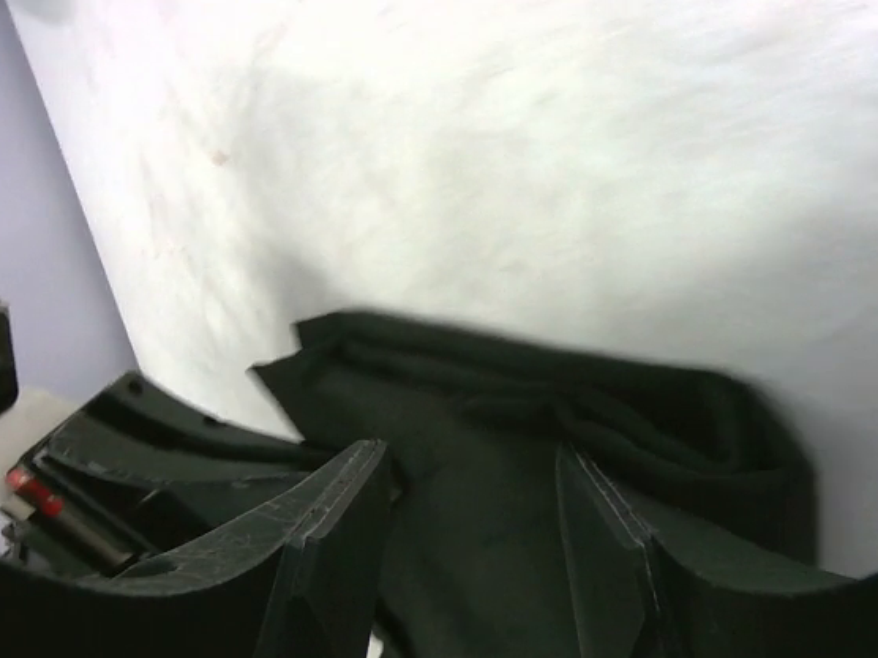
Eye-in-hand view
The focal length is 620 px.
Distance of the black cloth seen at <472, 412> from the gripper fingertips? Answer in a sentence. Right now, the black cloth seen at <472, 412> is 4 centimetres from the gripper tips.
